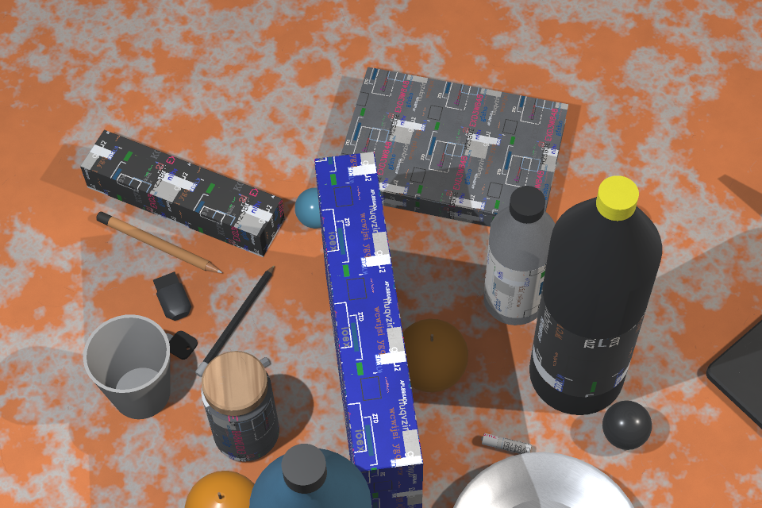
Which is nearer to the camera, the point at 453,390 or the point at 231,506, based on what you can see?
the point at 231,506

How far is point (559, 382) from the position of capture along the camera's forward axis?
1300 millimetres

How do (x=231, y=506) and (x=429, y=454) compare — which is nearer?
(x=231, y=506)

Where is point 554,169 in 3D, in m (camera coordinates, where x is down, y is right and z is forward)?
(-0.085, 0.174, 1.475)

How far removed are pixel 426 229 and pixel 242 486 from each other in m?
0.33

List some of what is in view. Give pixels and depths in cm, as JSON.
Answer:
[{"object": "plug", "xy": [172, 297], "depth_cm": 139.4}, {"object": "battery", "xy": [506, 444], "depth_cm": 132.0}]

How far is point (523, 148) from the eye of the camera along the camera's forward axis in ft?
4.78

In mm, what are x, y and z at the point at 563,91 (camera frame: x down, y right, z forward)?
(-168, 189, 1524)

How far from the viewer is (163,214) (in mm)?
1449

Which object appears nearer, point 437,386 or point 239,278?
point 437,386

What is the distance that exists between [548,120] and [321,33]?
269mm

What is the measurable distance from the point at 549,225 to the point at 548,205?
175mm

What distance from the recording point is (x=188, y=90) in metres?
1.53

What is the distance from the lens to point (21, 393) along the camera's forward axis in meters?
1.36

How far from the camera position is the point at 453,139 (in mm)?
1464

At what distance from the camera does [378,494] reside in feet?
3.79

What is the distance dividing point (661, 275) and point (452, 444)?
26.8 centimetres

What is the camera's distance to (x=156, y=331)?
1.31m
